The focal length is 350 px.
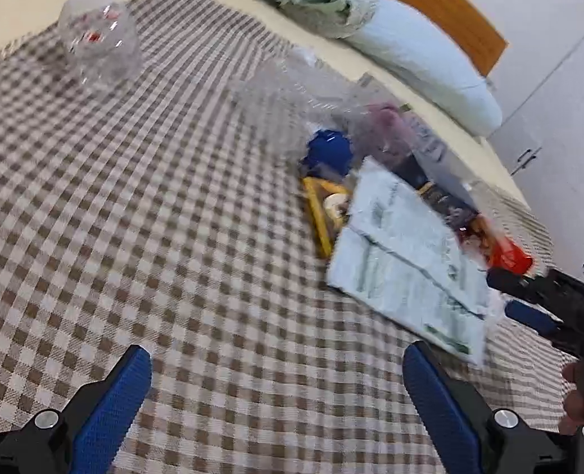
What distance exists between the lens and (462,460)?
63 mm

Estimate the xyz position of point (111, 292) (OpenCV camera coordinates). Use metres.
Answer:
(-0.086, 0.026, 0.148)

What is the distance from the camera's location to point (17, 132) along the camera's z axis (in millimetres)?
163

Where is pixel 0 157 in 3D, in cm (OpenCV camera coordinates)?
(-17.0, -5.0, 14.7)

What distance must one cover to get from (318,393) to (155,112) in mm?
233

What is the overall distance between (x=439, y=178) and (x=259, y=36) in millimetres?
366

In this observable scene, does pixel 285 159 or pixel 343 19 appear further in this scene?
pixel 343 19

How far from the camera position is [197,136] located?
0.255 m

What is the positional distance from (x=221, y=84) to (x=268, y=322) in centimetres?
25.5

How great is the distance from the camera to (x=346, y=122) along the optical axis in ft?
1.069

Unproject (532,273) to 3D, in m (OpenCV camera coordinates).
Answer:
(0.565, 0.077, 0.666)

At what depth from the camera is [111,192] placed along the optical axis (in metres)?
0.181

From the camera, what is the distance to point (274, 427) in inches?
5.96

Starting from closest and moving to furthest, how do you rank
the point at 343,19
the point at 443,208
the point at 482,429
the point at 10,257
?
the point at 482,429, the point at 10,257, the point at 443,208, the point at 343,19

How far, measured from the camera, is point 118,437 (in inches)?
2.92

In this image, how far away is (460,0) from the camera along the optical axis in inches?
56.49

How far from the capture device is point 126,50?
0.228 metres

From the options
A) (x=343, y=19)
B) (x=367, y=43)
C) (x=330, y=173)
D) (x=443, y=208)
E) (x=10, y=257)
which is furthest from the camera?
(x=367, y=43)

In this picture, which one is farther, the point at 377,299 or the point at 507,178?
the point at 507,178

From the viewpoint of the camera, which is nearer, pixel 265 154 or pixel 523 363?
pixel 265 154

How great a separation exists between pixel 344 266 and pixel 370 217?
1.95 inches

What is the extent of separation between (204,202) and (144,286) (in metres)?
0.076

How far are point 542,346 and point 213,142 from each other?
578 mm
